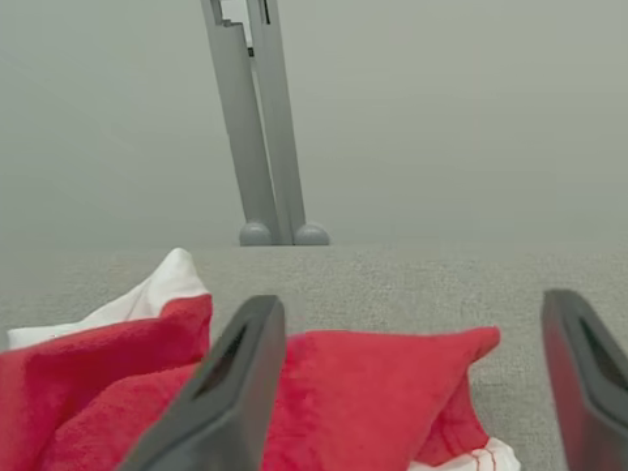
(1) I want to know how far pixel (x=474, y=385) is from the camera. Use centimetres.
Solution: 28.5 cm
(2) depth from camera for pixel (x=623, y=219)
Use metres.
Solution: 0.698 m
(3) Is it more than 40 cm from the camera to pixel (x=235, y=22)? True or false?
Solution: true
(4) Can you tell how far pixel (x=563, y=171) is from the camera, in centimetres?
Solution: 68.6 cm
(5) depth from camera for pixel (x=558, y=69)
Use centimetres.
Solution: 64.0 cm
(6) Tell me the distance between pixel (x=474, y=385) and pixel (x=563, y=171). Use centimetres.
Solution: 47.0 cm
